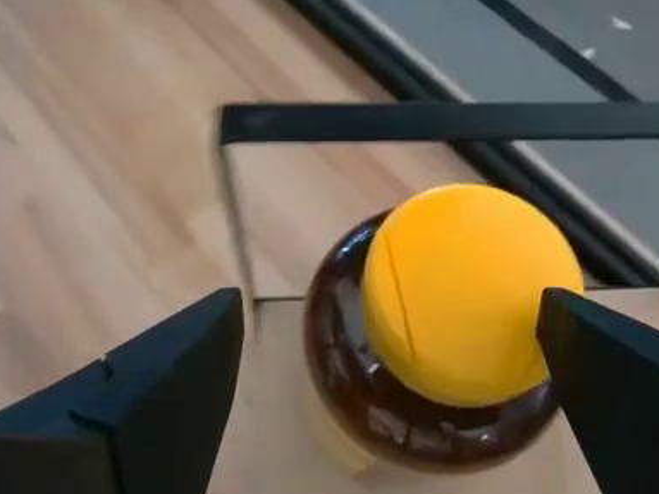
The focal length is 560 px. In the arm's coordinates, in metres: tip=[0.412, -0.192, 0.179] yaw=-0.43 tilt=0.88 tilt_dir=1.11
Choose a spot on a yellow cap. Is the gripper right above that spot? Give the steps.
Yellow cap: at (470, 252)
Going straight down, the gripper lands at: (394, 319)
Error right in the picture ~ 0.017 m
Error up in the picture ~ 0.014 m
Picture right, in the arm's axes = (cos(yaw), sin(yaw)) = (cos(-0.43), sin(-0.43)) = (0.909, -0.417)
Picture up, in the arm's axes = (-sin(yaw), cos(yaw)) = (0.417, 0.909)
Move = error right * picture right + error up * picture up = 0.017 * (0.909, -0.417) + 0.014 * (0.417, 0.909) = (0.021, 0.006) m
Target = tip + move = (0.412, -0.192) + (0.021, 0.006) = (0.433, -0.186) m
Distance to move = sqrt(0.021**2 + 0.006**2) = 0.022 m
Lined up (within 0.02 m)? 0.022 >= 0.02, so no
